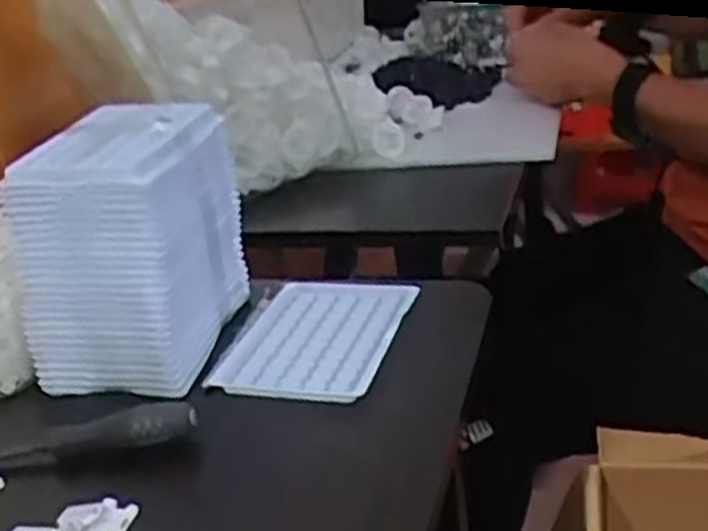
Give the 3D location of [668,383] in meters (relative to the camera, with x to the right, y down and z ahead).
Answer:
(0.366, 0.137, 1.048)

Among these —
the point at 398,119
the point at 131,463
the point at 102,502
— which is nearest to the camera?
the point at 102,502

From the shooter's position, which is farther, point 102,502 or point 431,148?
point 431,148

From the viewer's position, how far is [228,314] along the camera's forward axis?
0.58m

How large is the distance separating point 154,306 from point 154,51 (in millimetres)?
269

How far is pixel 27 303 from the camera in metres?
0.52

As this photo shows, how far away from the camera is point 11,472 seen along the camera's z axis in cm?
48.7

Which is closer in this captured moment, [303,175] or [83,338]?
[83,338]

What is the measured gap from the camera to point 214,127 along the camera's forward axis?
56.4 cm

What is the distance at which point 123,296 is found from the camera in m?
0.51

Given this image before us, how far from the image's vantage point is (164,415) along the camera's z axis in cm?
47.6

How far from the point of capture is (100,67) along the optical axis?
2.420 ft

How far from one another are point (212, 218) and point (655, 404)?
2.367ft

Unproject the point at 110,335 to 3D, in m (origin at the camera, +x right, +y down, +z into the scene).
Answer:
(-0.141, 0.041, 0.518)

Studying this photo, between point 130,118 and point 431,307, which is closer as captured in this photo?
point 130,118

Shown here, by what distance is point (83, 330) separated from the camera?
52.1cm

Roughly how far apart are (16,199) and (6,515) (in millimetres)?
175

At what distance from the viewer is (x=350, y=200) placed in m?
0.83

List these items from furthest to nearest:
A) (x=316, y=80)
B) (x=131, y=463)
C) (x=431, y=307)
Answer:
(x=316, y=80), (x=431, y=307), (x=131, y=463)

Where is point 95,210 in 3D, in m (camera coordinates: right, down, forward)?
(-0.141, -0.030, 0.486)

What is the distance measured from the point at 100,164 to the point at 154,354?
11.1cm

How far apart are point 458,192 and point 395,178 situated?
0.08m

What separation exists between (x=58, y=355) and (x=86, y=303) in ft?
0.14
